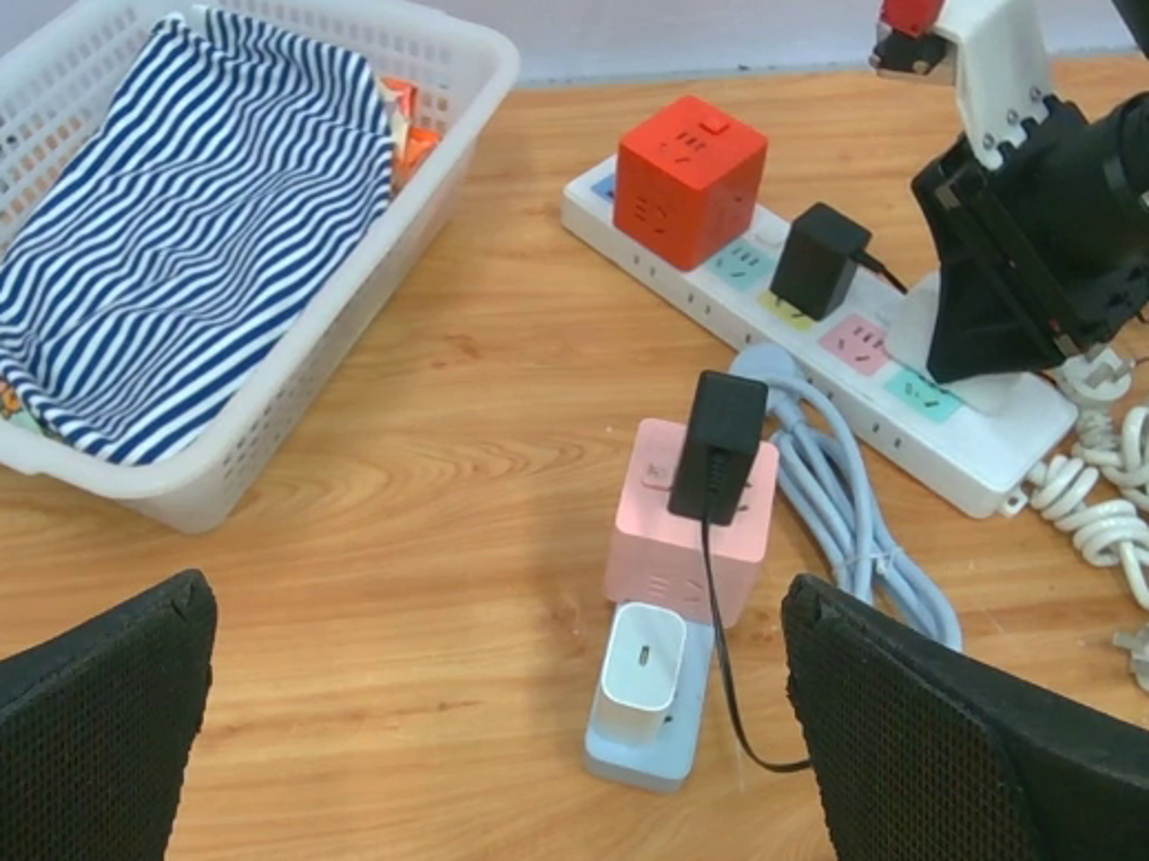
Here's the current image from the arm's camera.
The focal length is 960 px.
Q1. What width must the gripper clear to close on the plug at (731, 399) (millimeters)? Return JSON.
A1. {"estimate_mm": 26}

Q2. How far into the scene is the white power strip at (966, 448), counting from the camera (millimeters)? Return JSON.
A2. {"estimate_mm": 463}

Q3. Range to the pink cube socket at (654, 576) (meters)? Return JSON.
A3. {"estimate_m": 0.393}

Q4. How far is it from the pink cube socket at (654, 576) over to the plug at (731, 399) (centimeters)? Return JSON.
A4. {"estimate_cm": 8.6}

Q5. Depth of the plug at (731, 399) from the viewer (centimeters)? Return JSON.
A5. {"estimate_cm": 34.7}

